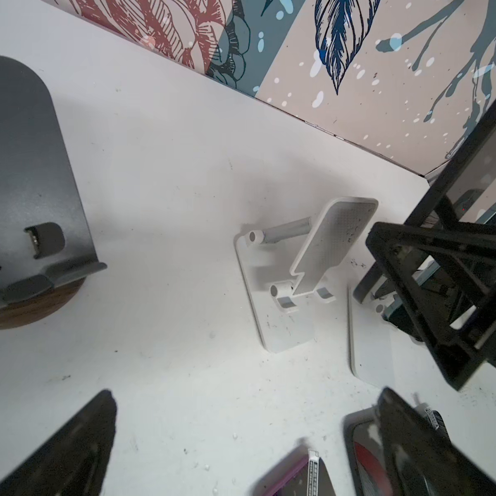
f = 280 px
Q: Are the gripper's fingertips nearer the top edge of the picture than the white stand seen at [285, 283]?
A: no
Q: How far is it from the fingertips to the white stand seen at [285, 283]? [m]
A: 0.15 m
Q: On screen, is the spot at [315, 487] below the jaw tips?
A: yes
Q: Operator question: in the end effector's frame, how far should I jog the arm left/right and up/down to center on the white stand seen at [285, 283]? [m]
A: 0.04 m right, then 0.05 m down
